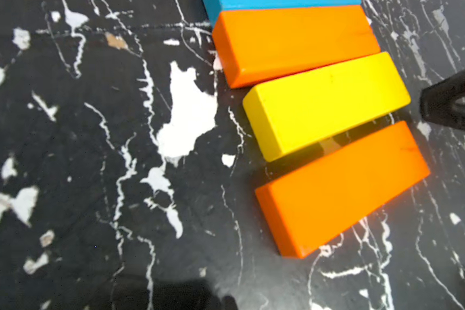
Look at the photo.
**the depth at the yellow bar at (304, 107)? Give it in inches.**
4.7 in

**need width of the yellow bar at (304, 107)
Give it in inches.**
1.2 in

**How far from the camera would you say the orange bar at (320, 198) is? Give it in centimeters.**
11.0 cm

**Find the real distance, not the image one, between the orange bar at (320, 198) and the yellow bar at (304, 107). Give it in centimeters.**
3.7 cm

